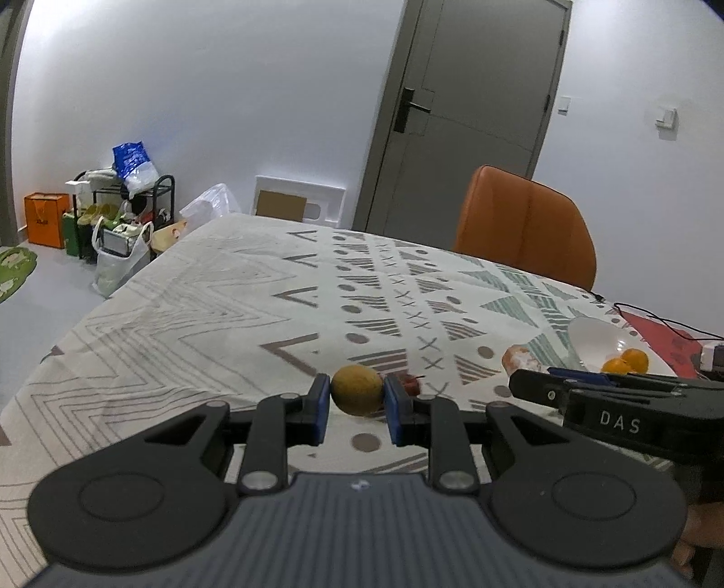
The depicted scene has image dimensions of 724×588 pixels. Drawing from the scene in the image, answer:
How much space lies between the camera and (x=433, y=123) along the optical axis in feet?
4.819

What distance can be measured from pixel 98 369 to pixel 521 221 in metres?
0.890

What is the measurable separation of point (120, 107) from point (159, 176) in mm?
524

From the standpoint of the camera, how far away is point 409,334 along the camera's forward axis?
291 mm

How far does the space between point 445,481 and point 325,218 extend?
1697mm

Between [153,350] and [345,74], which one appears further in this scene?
[345,74]

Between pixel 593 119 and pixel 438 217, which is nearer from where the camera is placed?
pixel 593 119

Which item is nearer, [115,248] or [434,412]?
[434,412]

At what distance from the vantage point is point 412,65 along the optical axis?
4.323 feet

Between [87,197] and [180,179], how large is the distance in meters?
0.590

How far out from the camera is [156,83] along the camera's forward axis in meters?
1.254

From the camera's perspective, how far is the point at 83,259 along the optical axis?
4.858 ft

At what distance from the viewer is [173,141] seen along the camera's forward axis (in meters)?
1.433

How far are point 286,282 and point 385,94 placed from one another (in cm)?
145.6

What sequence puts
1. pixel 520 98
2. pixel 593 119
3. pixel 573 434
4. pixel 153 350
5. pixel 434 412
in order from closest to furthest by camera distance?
pixel 573 434
pixel 434 412
pixel 153 350
pixel 593 119
pixel 520 98

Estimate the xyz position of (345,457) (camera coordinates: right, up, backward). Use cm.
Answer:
(-0.8, -9.1, -18.2)

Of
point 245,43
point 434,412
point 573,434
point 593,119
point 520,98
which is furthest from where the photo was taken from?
point 520,98

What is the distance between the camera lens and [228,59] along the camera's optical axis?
49.19 inches

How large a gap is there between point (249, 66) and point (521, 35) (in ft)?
4.666

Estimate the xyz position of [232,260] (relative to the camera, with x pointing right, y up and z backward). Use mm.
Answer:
(-140, 46, -354)

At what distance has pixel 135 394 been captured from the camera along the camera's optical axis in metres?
0.174

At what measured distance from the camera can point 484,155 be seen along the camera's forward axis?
5.073 ft

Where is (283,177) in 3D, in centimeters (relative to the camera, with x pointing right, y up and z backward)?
(-38.2, 62.7, -158.7)
